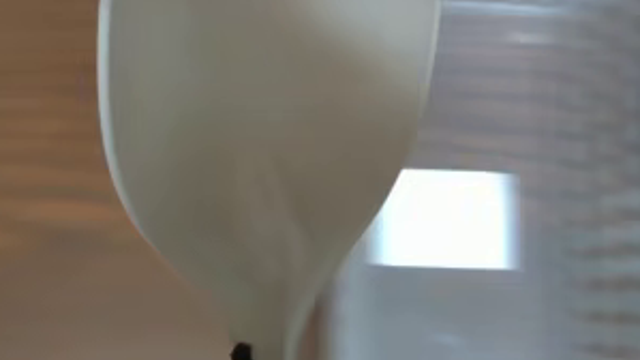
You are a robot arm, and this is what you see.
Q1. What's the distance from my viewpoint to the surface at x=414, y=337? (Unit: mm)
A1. The surface at x=414, y=337 lies at roughly 321 millimetres from the camera.

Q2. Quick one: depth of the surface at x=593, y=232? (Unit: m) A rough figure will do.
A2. The surface at x=593, y=232 is at a depth of 0.33 metres.

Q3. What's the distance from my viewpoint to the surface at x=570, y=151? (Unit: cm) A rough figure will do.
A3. The distance from the camera to the surface at x=570, y=151 is 34 centimetres.

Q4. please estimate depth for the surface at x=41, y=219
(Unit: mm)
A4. Looking through the camera, the surface at x=41, y=219 is about 308 millimetres away.

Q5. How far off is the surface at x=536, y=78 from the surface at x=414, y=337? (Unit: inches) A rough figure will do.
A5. The distance from the surface at x=414, y=337 to the surface at x=536, y=78 is 5 inches.

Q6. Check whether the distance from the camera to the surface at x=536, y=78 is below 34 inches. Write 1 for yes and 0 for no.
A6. 1

